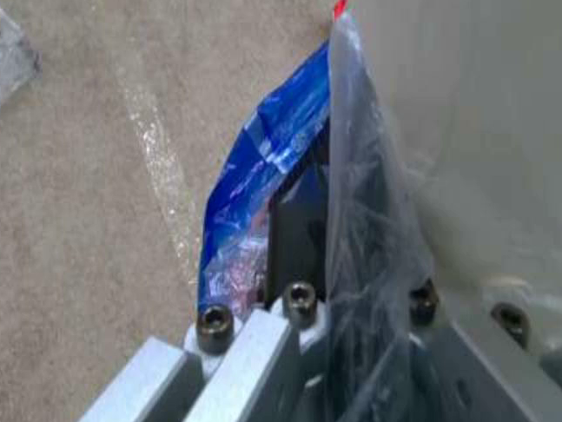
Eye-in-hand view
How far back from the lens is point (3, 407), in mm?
408 mm
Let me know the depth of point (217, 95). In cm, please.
62.8 cm
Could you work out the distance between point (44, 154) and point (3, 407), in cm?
22.3 cm
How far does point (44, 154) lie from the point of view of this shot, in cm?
52.2 cm
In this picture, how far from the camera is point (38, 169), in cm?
51.3 cm
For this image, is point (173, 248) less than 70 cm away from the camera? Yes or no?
Yes
